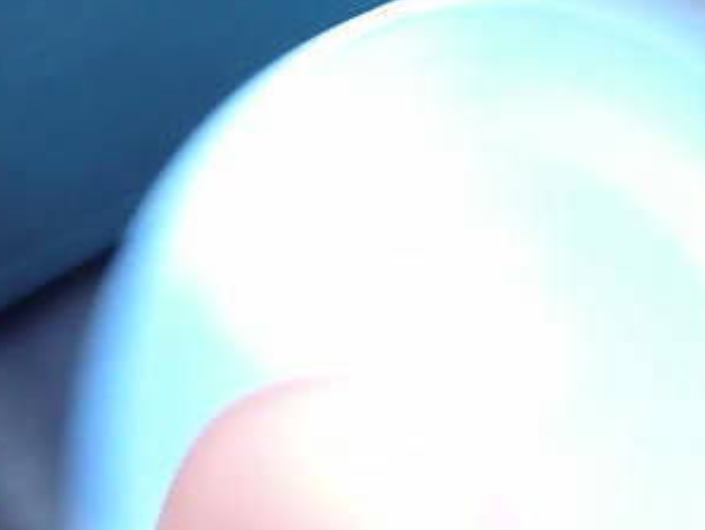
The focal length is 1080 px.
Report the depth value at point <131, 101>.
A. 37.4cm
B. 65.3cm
A
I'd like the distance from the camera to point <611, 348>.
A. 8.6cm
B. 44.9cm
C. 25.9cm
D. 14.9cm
C
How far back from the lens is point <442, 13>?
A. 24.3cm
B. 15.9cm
A
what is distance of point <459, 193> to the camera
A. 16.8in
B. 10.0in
B
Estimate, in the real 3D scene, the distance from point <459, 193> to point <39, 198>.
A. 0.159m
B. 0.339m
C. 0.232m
A
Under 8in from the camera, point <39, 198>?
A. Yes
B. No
B
